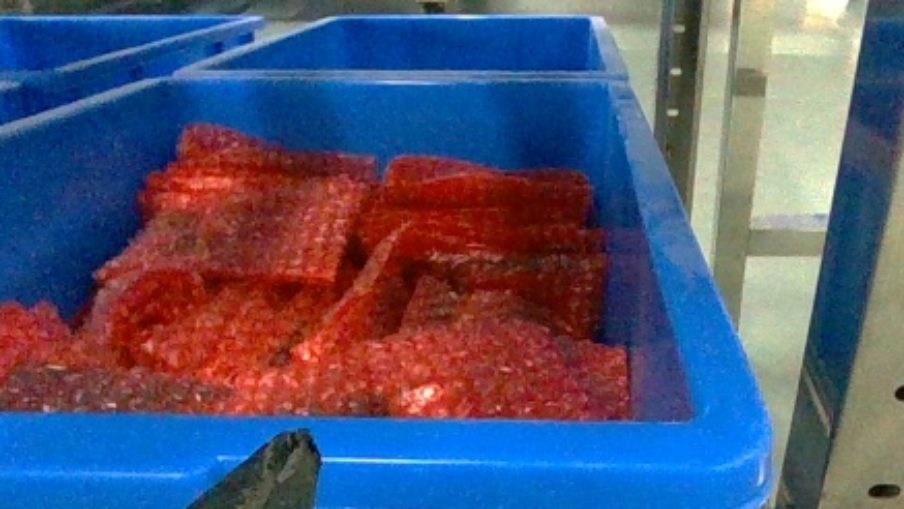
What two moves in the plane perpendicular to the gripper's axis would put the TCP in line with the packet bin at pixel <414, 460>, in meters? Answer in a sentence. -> You'd move 0.042 meters left and 0.048 meters down.
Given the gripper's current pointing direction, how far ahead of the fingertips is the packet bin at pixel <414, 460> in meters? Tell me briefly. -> Something like 0.053 meters.
